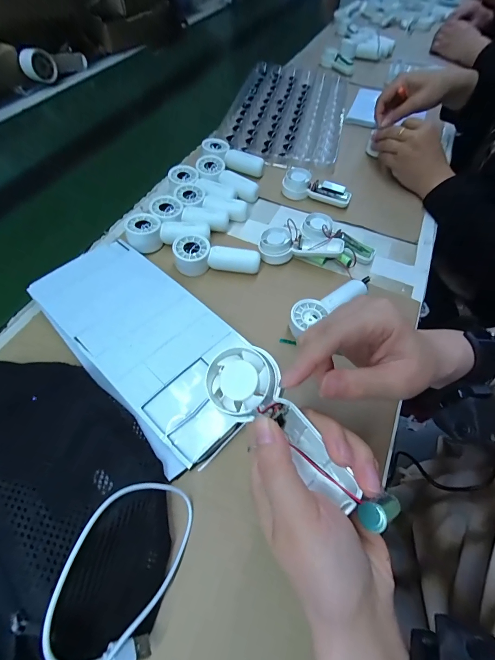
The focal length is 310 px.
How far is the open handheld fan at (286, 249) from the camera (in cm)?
42.4
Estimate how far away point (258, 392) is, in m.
0.170
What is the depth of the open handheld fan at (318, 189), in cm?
49.6
